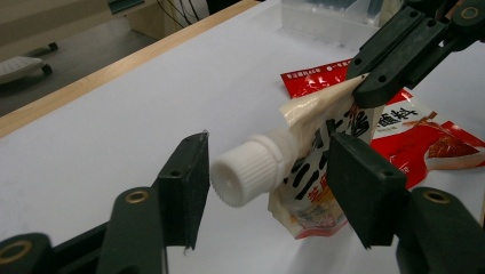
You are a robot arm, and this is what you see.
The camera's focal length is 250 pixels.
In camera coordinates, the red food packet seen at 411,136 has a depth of 0.273 m.
